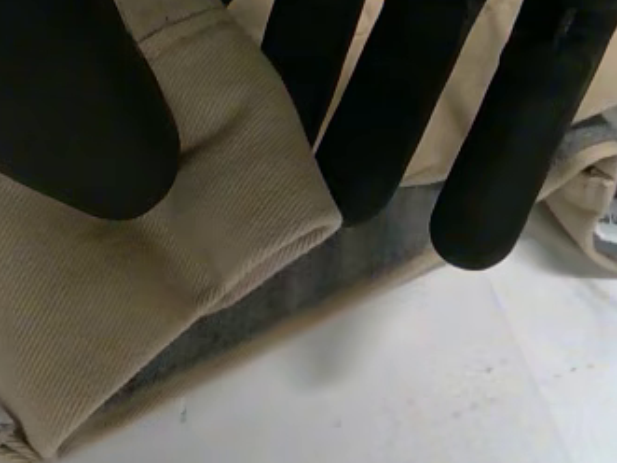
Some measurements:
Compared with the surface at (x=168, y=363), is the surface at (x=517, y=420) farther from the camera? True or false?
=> true
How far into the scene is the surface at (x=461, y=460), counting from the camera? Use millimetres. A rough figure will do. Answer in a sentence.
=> It's 176 millimetres away.
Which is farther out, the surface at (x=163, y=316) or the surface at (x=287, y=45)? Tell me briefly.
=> the surface at (x=287, y=45)
